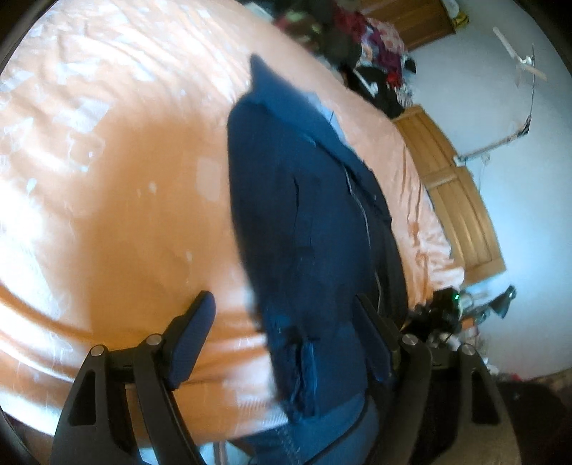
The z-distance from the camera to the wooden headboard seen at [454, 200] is 107 centimeters.
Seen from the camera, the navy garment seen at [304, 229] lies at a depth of 21 centimeters.
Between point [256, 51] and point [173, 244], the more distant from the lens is point [256, 51].
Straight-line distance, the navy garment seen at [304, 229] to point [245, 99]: 18 centimeters.
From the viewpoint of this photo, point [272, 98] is 28 centimeters away.
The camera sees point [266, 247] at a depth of 16 centimeters.
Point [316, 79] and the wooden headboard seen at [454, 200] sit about 110 centimeters from each other.
